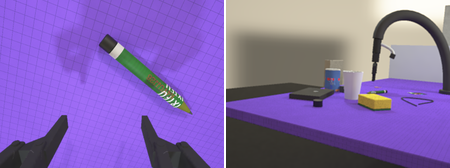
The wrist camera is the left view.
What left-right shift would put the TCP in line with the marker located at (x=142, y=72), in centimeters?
Close to 4.0 cm right.

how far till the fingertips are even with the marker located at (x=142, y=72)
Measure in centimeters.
The marker located at (x=142, y=72) is 4.2 cm ahead.

